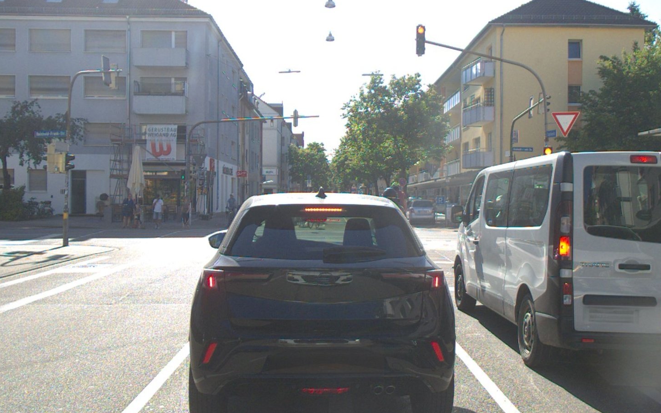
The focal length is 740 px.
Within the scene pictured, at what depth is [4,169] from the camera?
42196 mm

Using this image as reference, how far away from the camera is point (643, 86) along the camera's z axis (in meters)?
39.7

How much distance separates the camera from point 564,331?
6.31 meters

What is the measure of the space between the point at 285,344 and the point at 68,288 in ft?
29.9

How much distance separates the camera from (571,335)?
6205 mm

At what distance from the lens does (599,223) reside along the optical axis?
631 cm

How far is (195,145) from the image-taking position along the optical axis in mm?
46318

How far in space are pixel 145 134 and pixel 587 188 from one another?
43.5 meters

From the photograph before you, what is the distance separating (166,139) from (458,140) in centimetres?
2855

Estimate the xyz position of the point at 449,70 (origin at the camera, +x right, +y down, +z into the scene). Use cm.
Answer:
(1017, -1112, 6286)

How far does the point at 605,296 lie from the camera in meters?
6.23

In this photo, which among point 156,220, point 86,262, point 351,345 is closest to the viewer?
point 351,345

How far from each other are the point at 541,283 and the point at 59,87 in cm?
4521

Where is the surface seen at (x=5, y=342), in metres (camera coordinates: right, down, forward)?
(-3.50, 1.40, 8.03)

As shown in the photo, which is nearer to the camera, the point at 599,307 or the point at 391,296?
the point at 391,296

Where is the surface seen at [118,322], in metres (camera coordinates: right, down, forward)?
(-2.61, 1.37, 9.16)

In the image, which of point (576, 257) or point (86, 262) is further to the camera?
point (86, 262)

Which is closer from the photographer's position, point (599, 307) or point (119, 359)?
point (599, 307)

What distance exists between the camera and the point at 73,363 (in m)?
6.90

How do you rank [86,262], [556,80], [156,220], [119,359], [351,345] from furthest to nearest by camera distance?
[556,80] > [156,220] > [86,262] > [119,359] > [351,345]

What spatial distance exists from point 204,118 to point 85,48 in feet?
28.3

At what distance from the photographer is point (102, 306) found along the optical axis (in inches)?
411

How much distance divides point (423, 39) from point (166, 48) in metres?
28.6
